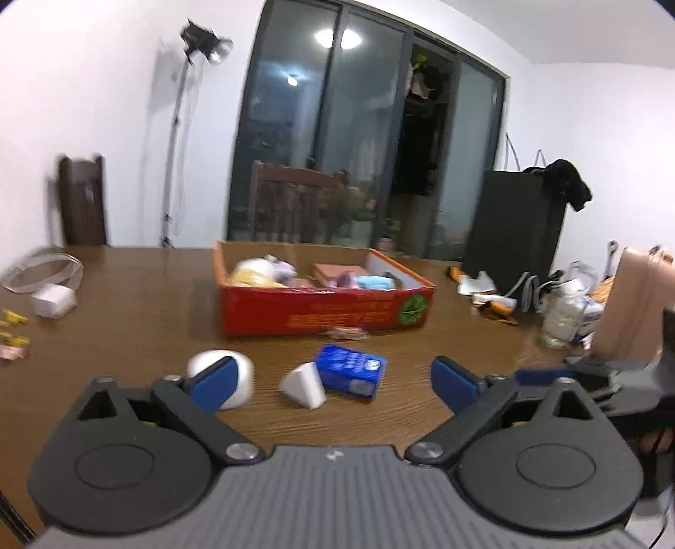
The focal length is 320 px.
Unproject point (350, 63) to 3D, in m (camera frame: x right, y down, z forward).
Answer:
(0.109, -1.607, 1.913)

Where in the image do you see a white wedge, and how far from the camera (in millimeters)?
(304, 384), 294 millimeters

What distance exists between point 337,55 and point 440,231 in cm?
173.9

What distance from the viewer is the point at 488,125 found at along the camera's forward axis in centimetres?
246.8

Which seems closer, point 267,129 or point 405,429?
point 405,429

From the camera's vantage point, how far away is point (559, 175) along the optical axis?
1.800 ft

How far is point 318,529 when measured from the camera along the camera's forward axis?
0.130ft

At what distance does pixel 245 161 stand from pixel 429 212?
1.616 meters

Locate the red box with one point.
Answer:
(329,311)

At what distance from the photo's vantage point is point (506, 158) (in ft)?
8.314

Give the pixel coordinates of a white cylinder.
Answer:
[245,381]

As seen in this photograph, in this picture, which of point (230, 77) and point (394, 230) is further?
point (394, 230)

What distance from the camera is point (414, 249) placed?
2.896 metres

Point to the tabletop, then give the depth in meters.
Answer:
[148, 294], 0.455 meters

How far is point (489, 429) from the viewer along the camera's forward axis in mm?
71

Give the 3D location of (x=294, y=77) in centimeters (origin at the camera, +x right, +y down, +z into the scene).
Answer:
(-28.5, -142.0, 184.1)

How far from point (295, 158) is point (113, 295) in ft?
6.181

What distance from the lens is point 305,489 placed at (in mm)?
49

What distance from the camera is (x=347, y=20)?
1727 mm

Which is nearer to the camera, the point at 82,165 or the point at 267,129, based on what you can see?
the point at 82,165

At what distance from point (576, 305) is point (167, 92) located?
214.3 cm
